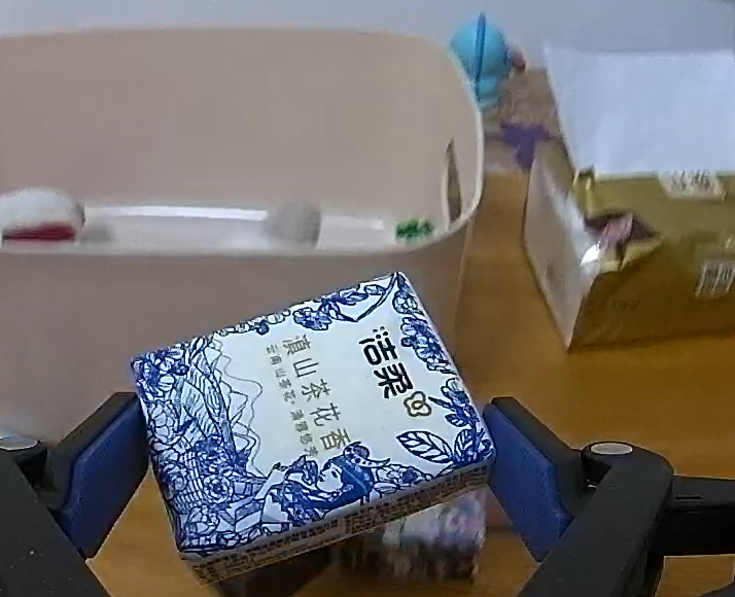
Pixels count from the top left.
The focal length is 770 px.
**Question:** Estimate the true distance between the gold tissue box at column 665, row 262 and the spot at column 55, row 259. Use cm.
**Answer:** 25.8 cm

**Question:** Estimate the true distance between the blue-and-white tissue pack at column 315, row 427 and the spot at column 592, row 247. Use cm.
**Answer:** 24.4 cm

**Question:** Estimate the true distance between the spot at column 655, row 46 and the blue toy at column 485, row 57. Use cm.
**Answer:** 20.3 cm

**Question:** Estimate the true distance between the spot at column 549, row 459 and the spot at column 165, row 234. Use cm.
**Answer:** 35.4 cm

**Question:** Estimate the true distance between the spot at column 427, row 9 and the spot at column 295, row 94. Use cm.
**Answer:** 28.5 cm

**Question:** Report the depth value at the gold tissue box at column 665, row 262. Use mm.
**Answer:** 334 mm

